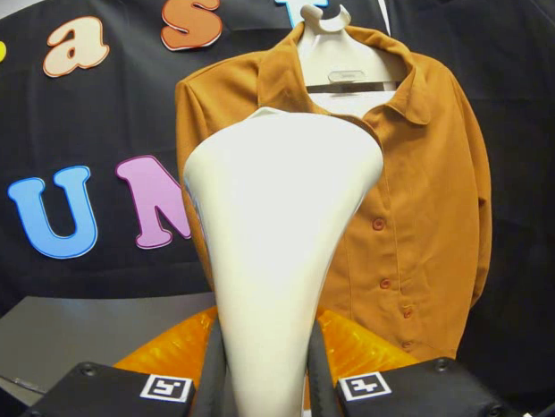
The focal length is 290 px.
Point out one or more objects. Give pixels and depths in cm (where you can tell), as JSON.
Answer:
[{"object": "white hanger", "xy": [334, 57]}, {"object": "orange-brown buttoned shirt", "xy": [422, 205], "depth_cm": 35.1}, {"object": "white garment steamer", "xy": [274, 223]}]

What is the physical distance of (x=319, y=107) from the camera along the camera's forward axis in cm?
29.9

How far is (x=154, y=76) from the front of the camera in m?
0.739

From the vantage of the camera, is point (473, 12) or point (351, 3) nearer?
point (473, 12)

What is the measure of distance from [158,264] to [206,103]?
72.3 centimetres

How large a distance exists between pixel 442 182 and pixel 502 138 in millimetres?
532

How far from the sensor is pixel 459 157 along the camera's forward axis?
1.131ft

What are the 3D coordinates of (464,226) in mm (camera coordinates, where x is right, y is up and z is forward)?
(271, -37, 364)

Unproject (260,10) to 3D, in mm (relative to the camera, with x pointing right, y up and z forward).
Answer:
(-51, 757, 766)

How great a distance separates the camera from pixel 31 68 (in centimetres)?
58.6

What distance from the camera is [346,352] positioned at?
3.75 inches

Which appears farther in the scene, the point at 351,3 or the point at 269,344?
the point at 351,3

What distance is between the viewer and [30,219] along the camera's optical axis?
0.712 metres

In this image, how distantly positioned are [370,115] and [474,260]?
0.993ft

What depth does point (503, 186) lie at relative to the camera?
65.4 centimetres

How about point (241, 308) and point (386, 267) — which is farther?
point (386, 267)

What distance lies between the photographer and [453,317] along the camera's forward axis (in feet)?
1.264

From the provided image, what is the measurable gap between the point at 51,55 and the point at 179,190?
0.695m
